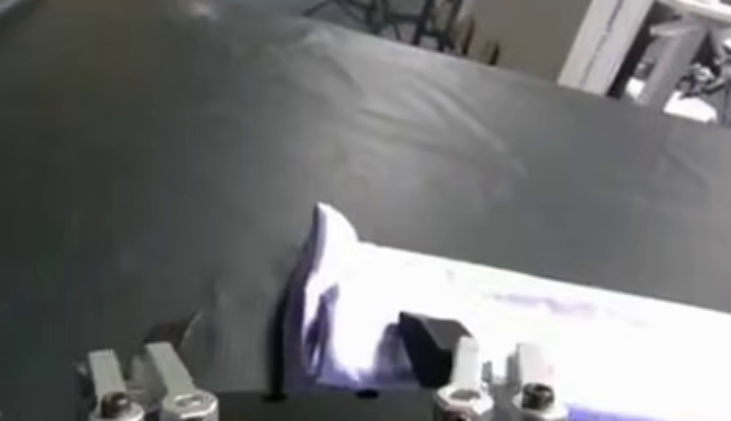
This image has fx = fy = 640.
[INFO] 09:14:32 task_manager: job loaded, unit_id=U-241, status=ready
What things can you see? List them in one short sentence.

I can see a white and purple cloth, a dark surface, gripper parts, a tan panel and some background clutter.

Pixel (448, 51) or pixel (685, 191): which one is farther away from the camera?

Pixel (448, 51) is the more distant one.

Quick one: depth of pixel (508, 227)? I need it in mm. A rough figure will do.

The camera is 363 mm from pixel (508, 227).

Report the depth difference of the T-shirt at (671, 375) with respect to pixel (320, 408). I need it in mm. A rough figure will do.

Close to 89 mm.

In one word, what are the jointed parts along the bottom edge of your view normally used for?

Gripping

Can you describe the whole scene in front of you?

A bright white, purple-tinted piece of fabric lies across a dark, slightly wrinkled surface. My metal-jointed gripper parts show along the bottom edge, with a black tip touching the fabric. Behind the surface there is a tan panel and some clutter.

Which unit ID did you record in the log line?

Unit ID U-241

